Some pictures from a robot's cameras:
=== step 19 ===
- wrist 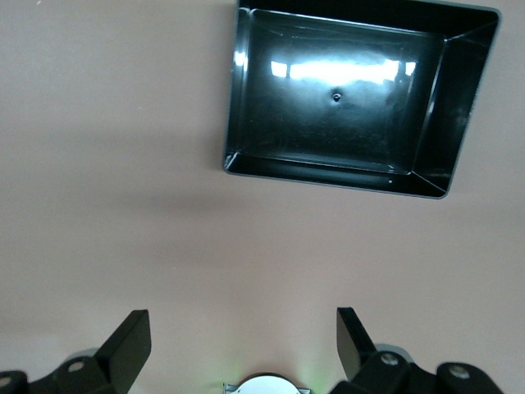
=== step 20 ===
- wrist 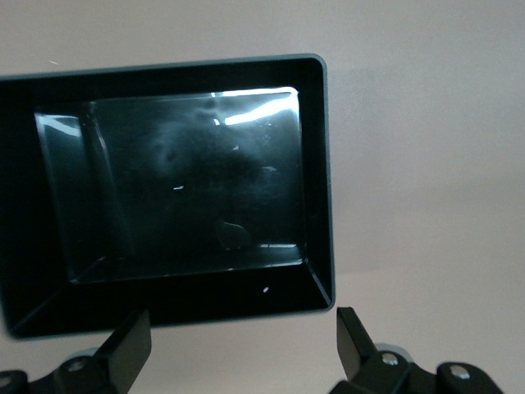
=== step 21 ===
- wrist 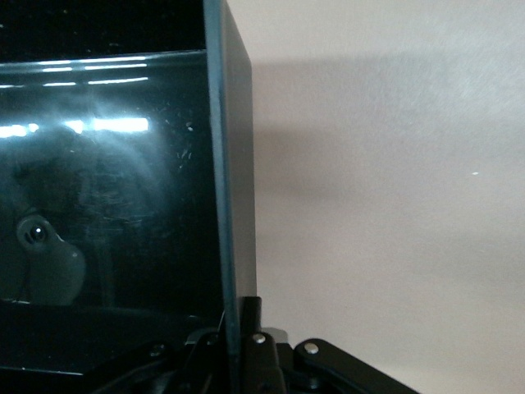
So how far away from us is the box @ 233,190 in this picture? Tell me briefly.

Around 10.7 cm.

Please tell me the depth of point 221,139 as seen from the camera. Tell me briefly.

Somewhere near 9.5 cm.

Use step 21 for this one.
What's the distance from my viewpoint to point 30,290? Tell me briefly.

That's 26.1 cm.

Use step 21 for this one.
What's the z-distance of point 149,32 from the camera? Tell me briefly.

Point 149,32 sits about 16.2 cm away.

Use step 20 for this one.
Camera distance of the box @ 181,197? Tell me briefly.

Close to 39.1 cm.

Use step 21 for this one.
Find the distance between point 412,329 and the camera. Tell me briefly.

Roughly 27.3 cm from the viewpoint.

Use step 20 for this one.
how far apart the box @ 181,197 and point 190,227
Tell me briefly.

I'd say 3.9 cm.

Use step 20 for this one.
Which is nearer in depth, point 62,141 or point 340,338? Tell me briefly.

Should be point 340,338.

